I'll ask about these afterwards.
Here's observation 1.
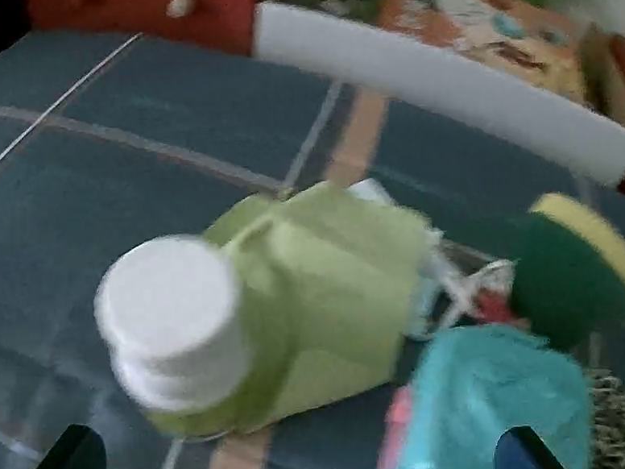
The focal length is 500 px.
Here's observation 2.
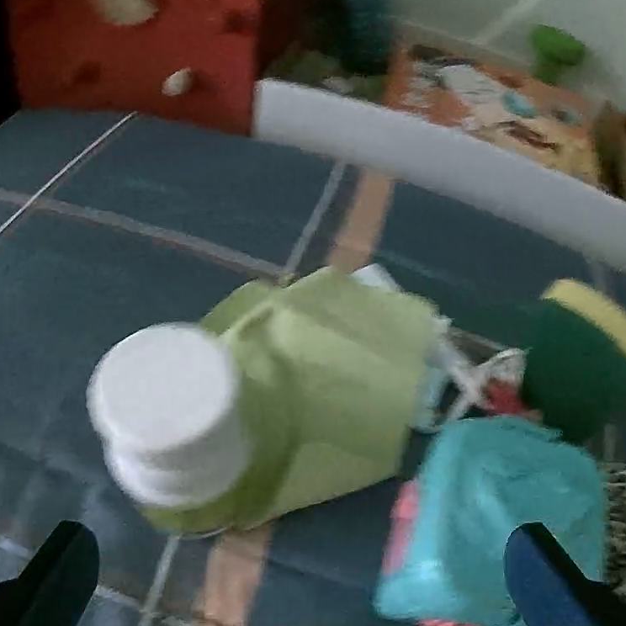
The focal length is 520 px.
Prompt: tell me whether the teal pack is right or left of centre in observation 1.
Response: right

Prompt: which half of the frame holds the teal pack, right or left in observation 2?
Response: right

